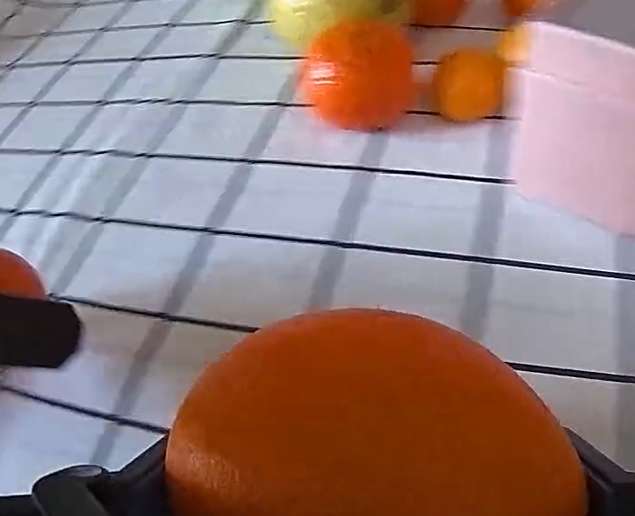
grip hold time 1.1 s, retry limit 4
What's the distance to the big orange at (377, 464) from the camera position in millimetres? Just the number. 92
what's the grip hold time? 1.1 s
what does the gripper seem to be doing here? picking up an orange, round fruit
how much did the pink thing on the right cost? The photo doesn't show a price, so I can't tell.
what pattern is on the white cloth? a grid of dark and grey lines
